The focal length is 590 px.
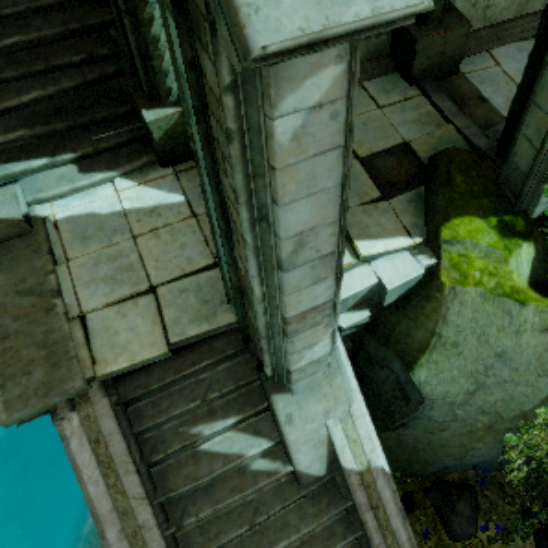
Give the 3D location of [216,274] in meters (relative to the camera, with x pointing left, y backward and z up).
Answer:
(0.65, -7.51, 0.05)

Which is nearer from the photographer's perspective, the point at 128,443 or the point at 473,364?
the point at 128,443

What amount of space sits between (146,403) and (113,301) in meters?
1.22

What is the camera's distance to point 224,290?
7.38 meters

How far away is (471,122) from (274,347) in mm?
4880

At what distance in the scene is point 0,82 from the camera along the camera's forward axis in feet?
27.7

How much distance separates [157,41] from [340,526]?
6261mm

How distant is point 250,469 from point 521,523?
4.41 metres

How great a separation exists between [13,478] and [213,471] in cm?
622

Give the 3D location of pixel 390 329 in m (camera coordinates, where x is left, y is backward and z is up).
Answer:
(-1.65, -8.20, -0.73)

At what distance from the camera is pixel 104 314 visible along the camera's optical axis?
7.27 m

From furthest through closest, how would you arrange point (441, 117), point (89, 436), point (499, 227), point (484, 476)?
1. point (484, 476)
2. point (441, 117)
3. point (499, 227)
4. point (89, 436)

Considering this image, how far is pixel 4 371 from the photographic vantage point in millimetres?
6994

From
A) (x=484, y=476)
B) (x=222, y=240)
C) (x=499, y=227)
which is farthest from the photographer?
(x=484, y=476)

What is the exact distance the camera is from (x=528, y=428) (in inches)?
332

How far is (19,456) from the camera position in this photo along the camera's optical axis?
12.2m

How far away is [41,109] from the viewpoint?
8.47m

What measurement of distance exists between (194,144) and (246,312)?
230 cm

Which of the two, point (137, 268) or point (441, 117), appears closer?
point (137, 268)

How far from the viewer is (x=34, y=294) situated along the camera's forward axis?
7456 millimetres

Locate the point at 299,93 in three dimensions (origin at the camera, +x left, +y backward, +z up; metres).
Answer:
(-0.15, -3.20, 1.02)

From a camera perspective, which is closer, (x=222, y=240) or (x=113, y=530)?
(x=222, y=240)

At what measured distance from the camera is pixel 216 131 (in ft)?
13.4
